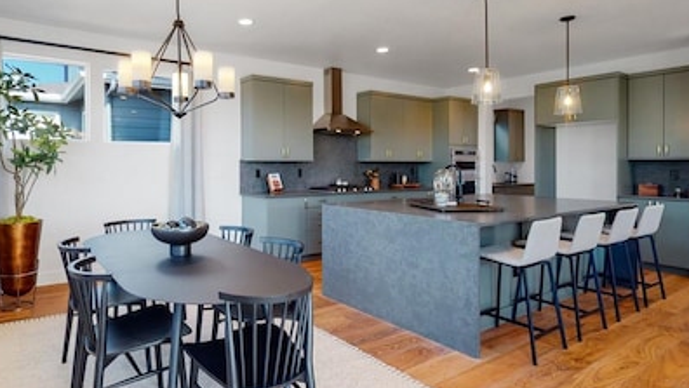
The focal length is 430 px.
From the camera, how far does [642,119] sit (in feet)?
18.7

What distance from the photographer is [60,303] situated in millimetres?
3309

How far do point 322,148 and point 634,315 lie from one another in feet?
12.2

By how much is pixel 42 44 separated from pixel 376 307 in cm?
386

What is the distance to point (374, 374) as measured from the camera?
102 inches

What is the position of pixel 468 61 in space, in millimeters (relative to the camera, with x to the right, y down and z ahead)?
(1531, -1749, 5870)

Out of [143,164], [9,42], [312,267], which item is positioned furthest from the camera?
[312,267]

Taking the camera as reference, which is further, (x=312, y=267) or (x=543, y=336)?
(x=312, y=267)

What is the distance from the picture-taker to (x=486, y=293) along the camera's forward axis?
3.41 m

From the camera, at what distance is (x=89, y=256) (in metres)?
2.11

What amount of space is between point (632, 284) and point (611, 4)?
2.35 metres

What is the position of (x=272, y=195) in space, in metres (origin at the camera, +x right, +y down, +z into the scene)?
(-0.92, 0.01, 5.12)

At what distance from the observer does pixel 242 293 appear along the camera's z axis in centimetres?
162

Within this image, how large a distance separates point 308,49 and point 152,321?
3.78 m

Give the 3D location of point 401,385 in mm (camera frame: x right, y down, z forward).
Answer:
(265, 1029, 2512)

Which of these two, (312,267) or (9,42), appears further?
(312,267)

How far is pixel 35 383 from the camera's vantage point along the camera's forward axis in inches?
83.7

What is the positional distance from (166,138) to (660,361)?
4.41m

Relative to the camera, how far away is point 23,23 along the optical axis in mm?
3435

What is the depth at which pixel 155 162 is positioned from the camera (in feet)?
14.3

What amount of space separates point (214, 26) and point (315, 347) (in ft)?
9.83

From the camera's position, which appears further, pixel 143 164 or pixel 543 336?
pixel 143 164

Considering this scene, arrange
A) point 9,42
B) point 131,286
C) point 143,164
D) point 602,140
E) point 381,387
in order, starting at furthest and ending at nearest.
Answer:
point 602,140
point 143,164
point 9,42
point 381,387
point 131,286
